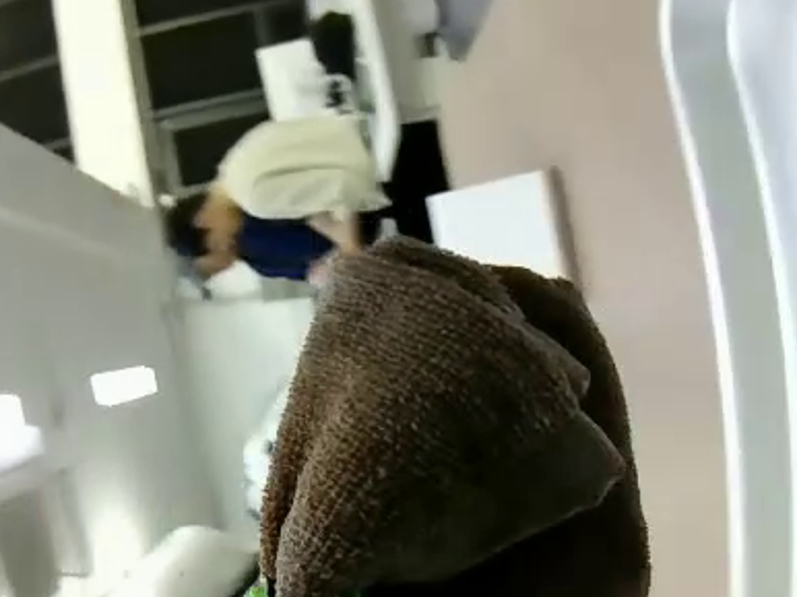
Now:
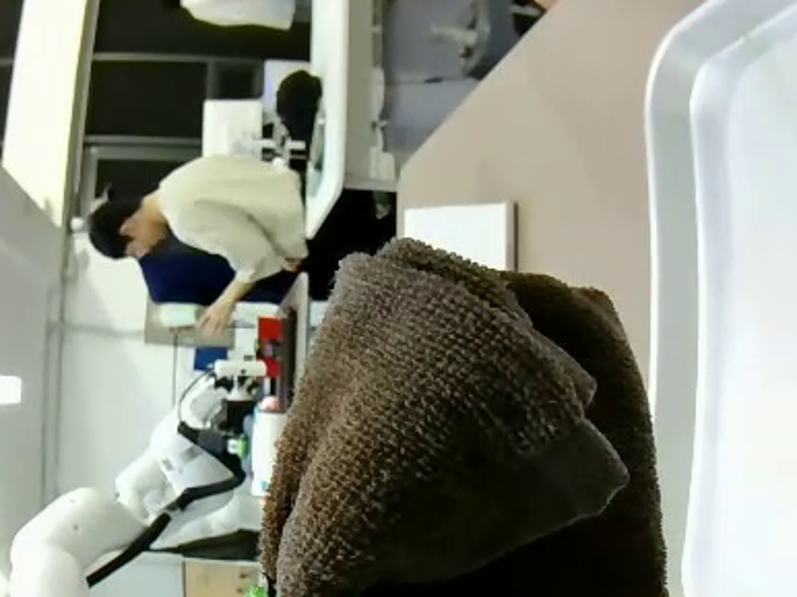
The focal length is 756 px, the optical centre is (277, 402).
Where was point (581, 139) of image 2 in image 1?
[607, 88]
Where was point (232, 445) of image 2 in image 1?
hidden
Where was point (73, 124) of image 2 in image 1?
[138, 104]
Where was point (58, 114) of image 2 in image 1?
[119, 99]
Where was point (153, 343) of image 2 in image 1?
[272, 300]
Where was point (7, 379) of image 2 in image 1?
[132, 371]
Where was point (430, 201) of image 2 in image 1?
[475, 152]
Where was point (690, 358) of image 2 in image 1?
[782, 428]
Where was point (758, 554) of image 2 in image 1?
out of view
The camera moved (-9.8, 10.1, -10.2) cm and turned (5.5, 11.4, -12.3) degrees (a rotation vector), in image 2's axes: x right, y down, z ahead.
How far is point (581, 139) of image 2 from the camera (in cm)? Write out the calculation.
Match in image 1: (607, 88)
Lens distortion: too large to triangulate
Depth by eye ≈ 54.9 cm
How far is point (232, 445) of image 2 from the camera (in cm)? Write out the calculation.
Match in image 1: hidden, so can't triangulate
Depth by eye ≈ 118.5 cm
